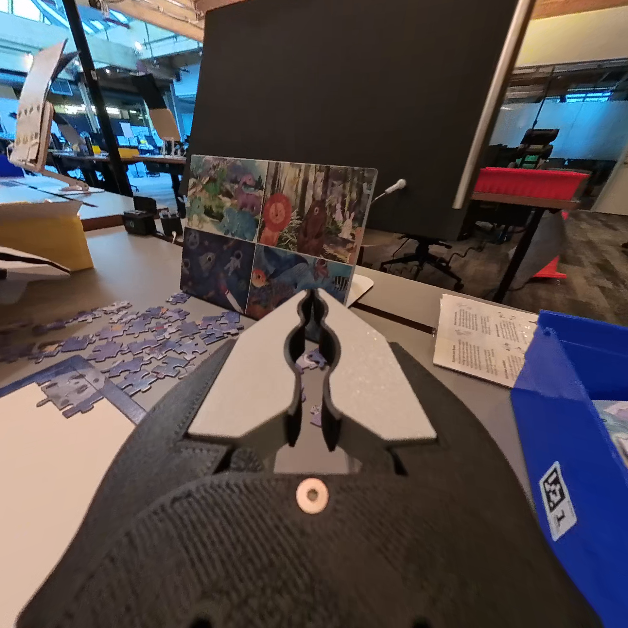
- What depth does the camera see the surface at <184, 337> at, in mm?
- 362 mm
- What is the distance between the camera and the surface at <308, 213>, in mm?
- 341 mm
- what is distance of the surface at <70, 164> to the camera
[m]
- 3.723 m
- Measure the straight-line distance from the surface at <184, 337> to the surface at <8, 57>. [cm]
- 743.1 cm
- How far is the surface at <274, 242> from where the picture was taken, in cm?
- 37.0 cm
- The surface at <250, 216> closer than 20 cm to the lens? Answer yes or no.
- no
